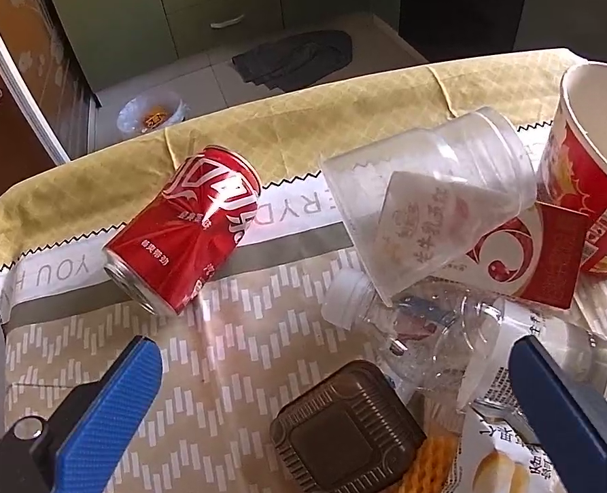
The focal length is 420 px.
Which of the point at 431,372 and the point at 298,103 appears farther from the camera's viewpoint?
the point at 298,103

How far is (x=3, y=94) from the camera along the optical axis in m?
0.84

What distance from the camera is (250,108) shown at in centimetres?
33.3

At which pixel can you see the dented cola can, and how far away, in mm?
[189, 231], 236 mm

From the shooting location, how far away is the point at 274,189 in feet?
1.04

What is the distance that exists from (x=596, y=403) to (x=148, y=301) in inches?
8.97

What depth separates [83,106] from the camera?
1405mm

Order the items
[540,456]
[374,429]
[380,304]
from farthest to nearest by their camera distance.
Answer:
[380,304] > [374,429] > [540,456]

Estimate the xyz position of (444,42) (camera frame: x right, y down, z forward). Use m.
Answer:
(0.468, -0.689, 1.237)

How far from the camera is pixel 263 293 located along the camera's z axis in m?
0.27

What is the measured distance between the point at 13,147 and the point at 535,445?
1.31 meters

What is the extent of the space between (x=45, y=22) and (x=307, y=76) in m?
1.02

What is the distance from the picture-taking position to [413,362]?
0.19m

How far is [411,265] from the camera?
16.1cm

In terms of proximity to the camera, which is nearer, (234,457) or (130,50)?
(234,457)

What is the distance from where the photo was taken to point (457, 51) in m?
1.19

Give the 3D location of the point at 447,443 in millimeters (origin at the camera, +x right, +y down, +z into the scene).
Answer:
(66, 94, 174)

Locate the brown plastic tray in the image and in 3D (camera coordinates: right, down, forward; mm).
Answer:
(348,441), at (19, 91, 178)

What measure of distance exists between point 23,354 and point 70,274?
7.6 centimetres
